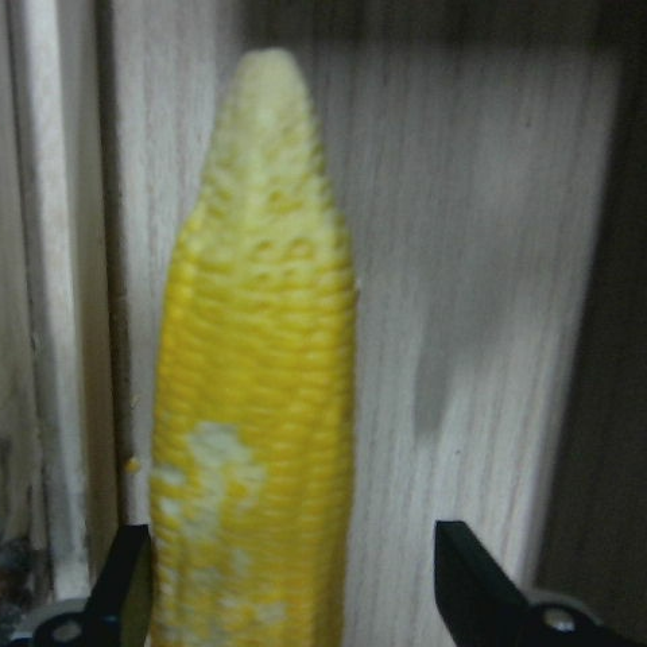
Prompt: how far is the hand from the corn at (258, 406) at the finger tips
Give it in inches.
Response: approximately 2.2 in

